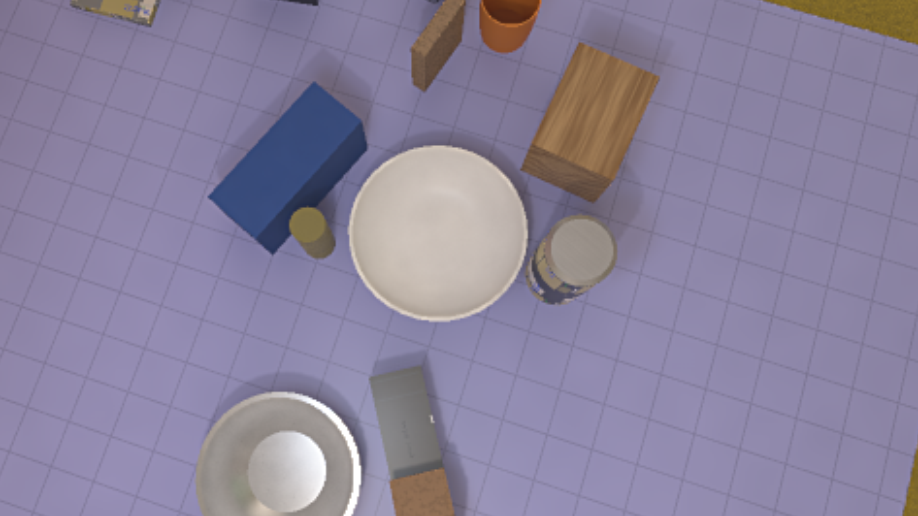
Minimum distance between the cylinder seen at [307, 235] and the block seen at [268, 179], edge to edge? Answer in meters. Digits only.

0.010

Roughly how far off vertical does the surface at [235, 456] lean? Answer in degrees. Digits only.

48

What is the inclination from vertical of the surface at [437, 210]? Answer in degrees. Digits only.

90

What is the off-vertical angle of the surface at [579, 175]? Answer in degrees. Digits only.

1

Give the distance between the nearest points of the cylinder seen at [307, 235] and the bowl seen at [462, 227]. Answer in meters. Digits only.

0.015

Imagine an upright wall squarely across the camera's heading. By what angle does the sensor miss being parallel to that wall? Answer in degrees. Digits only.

81

